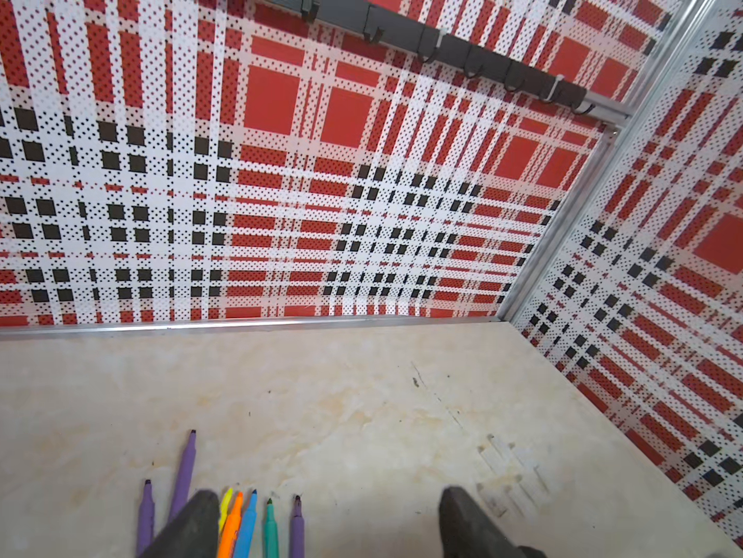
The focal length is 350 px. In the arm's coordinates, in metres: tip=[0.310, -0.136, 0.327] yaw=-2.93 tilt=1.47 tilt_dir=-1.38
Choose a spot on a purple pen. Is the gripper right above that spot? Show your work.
Purple pen: at (181, 486)
Going straight down, the gripper lands: below the picture
Offset right in the picture ≈ -0.095 m
Offset up in the picture ≈ 0.174 m
Picture right, in the arm's axes = (cos(yaw), sin(yaw)) = (cos(-2.93), sin(-2.93)) = (-0.978, -0.210)
Picture up, in the arm's axes = (-sin(yaw), cos(yaw)) = (0.210, -0.978)
Move = offset right × picture right + offset up × picture up = -0.095 × (-0.978, -0.210) + 0.174 × (0.210, -0.978) = (0.129, -0.150) m
New position = tip + move = (0.310, -0.136) + (0.129, -0.150) = (0.439, -0.286) m
Length of the move = √(0.129² + (-0.150)²) = 0.198 m
Lined up (within 0.02 m)? 0.198 ≥ 0.02, so no
